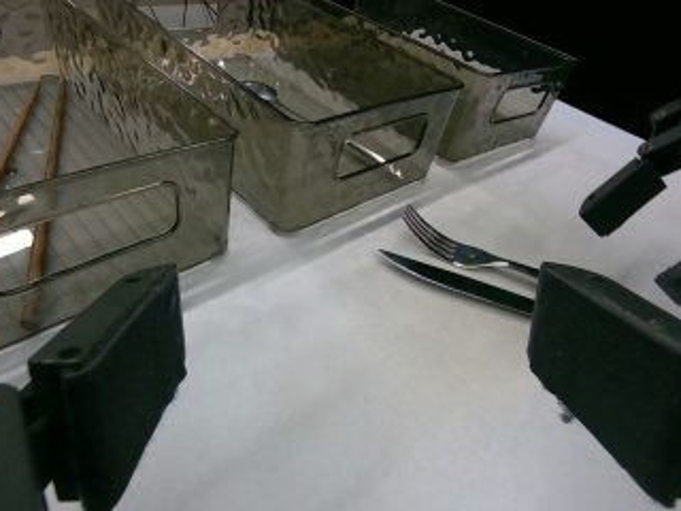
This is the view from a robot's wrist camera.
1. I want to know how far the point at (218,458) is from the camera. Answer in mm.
177
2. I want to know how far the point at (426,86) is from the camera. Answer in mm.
342
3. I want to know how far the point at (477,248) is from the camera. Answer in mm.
307
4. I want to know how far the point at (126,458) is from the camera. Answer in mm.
72
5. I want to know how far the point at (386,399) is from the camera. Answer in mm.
213
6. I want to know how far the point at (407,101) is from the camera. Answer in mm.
284
